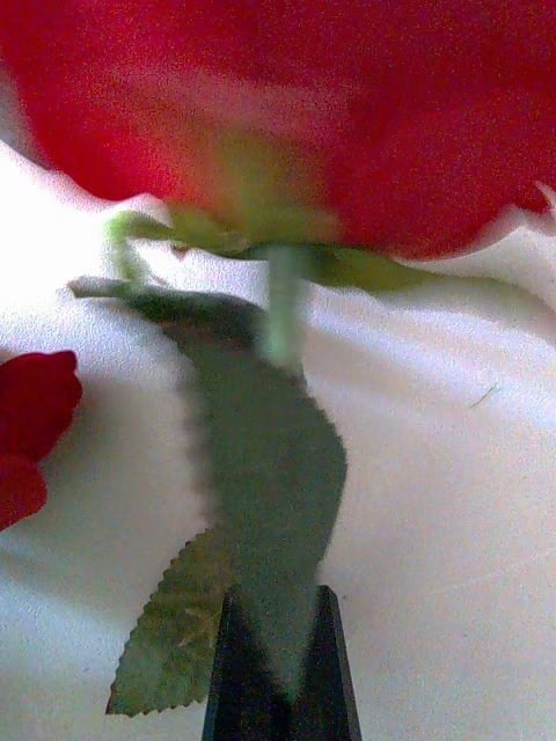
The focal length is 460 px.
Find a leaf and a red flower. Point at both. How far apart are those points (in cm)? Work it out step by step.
Leaf: pixel (173, 650), depth ≈ 9.7 cm
Red flower: pixel (35, 400), depth ≈ 9.9 cm
Difference across the image ≈ 6.2 cm
Depth difference = 9.9 − 9.7 = 0.2 cm
Total distance = √(difference across the image² + depth difference²) = √(6.2² + 0.2²) = 6.2 cm
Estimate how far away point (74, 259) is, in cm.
11.7
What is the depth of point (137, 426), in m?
0.111
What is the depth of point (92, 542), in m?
0.109
